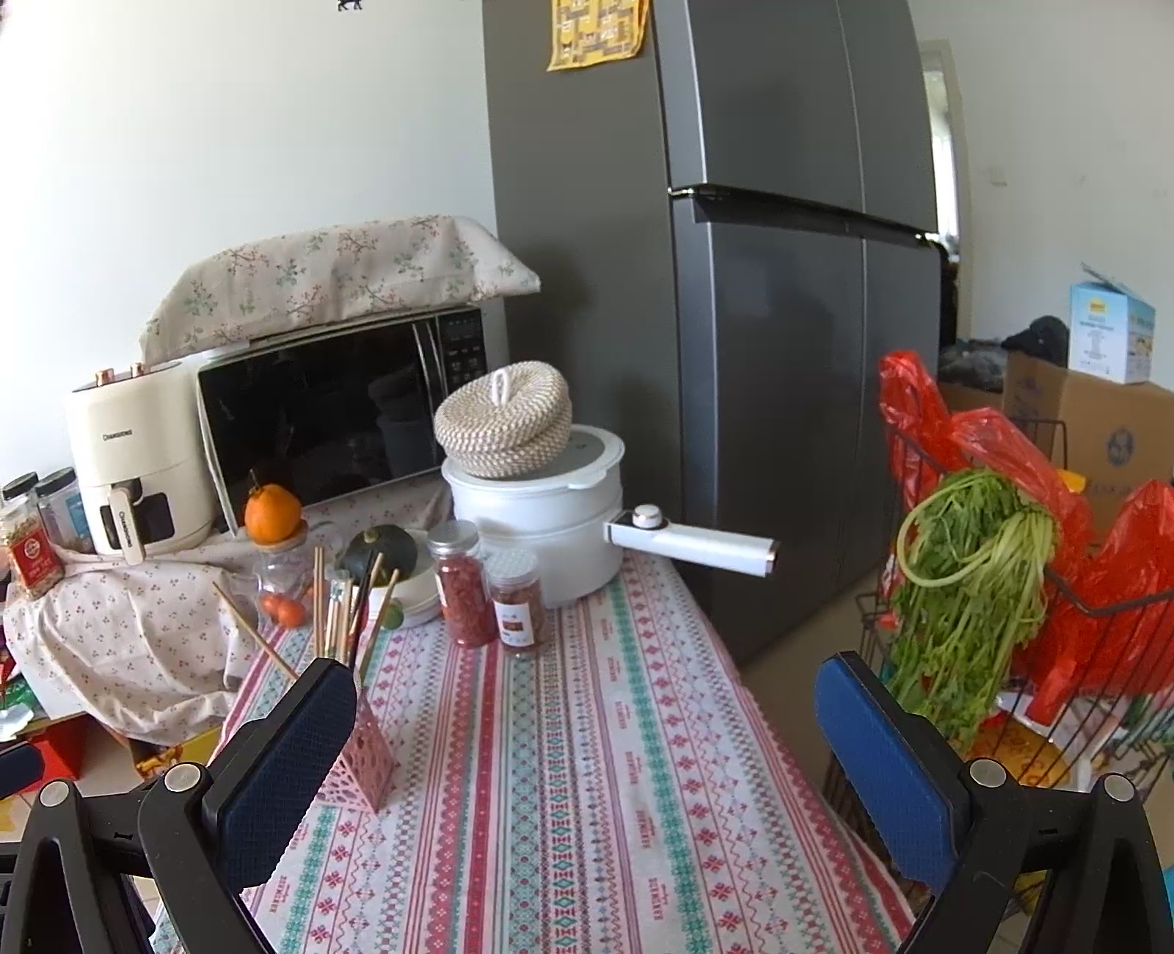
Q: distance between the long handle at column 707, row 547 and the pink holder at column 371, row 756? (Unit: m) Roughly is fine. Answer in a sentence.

The vector from the long handle to the pink holder has a length of 0.43m.

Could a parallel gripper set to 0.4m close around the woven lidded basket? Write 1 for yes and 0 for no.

1

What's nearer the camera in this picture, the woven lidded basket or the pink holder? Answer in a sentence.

Checking the woven lidded basket against the pink holder, the one with less depth is the pink holder.

